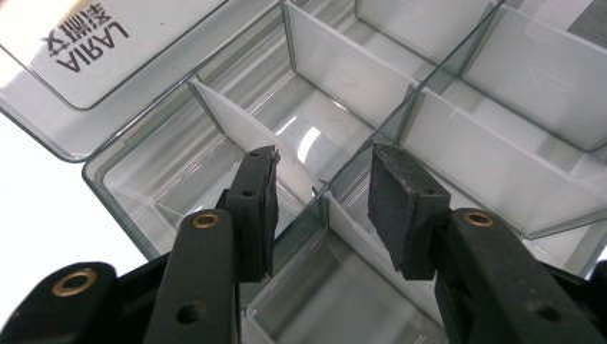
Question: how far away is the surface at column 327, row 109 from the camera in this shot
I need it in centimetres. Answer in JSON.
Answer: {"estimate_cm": 14.9}

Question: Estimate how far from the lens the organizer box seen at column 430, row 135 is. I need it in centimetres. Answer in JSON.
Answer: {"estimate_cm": 11.7}

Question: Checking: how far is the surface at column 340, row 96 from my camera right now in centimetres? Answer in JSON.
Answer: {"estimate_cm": 14.4}

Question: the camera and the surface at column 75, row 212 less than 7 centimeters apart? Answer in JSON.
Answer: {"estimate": false}

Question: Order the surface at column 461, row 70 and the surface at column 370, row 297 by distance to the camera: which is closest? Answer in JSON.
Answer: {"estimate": "surface at column 370, row 297"}

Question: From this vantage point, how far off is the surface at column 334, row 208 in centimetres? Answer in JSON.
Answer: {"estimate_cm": 9.1}

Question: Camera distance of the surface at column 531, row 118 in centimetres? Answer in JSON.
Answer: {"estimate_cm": 13.6}

